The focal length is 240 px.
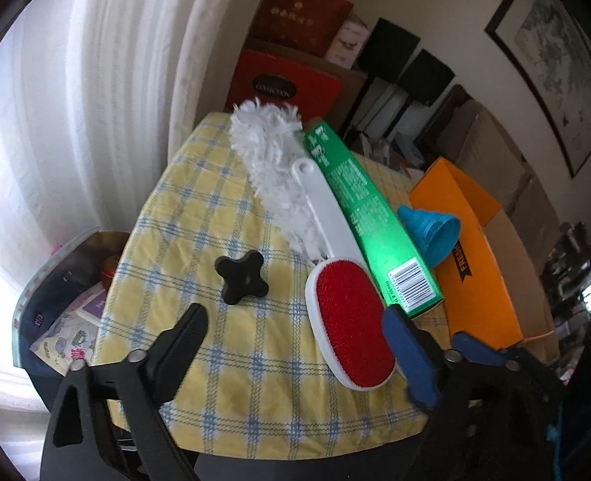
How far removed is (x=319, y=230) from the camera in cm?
18.7

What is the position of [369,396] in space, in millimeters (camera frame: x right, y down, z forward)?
(60, 126, 157)

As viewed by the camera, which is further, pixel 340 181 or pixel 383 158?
pixel 383 158

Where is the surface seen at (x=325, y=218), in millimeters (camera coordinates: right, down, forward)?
(24, -18, 189)

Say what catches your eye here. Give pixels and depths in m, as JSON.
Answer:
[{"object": "long green box", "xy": [370, 221], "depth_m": 0.192}, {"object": "black cross-shaped knob", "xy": [242, 278], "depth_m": 0.164}, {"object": "blue funnel", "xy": [429, 228], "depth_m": 0.191}, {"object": "checked tablecloth", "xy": [205, 208], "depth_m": 0.211}, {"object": "white fluffy duster", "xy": [267, 147], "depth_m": 0.195}]

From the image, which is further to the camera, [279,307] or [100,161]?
[100,161]

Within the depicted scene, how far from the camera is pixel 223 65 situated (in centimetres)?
36.3

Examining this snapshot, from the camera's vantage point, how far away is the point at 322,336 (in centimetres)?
15.3

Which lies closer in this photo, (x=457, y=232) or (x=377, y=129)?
(x=457, y=232)

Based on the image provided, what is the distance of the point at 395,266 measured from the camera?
0.170 m

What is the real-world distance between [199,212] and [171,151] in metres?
0.204

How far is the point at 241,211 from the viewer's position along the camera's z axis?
221 mm

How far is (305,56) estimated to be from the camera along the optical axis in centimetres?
51.0

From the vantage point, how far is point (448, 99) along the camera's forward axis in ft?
2.772

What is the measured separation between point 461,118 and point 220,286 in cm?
121.7

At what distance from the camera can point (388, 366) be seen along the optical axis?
0.151 metres

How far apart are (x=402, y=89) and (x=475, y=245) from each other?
873 mm

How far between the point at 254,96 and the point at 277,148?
1.492 feet
